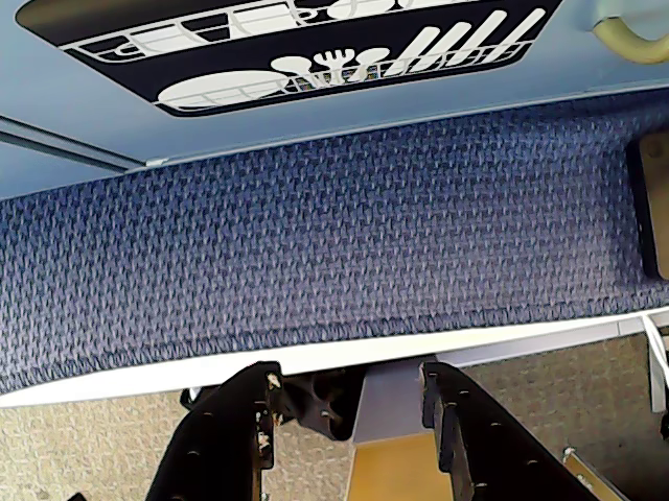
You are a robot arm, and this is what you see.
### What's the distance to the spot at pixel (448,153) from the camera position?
32.2 centimeters

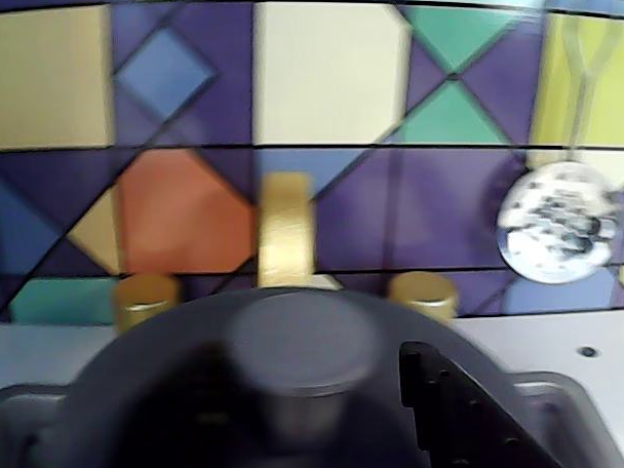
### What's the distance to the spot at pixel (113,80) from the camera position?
27.6 centimeters

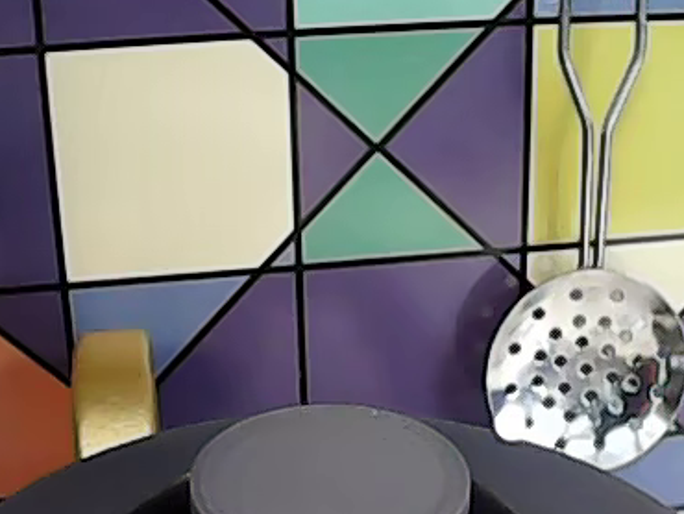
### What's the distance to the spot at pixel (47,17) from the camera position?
28.9 centimeters

